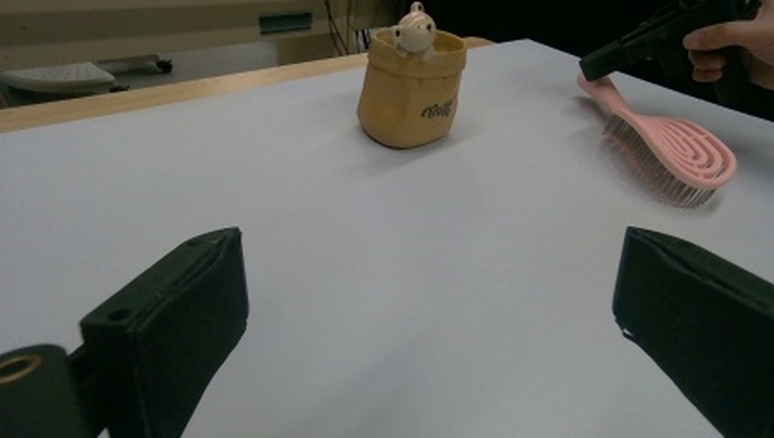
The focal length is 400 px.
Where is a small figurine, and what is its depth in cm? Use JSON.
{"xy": [411, 31], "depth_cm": 26.4}
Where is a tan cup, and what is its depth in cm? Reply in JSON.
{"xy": [407, 104], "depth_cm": 30.2}
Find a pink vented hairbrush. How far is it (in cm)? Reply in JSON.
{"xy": [681, 159], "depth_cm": 30.2}
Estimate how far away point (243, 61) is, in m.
2.089
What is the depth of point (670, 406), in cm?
17.5
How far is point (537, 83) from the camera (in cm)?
49.5
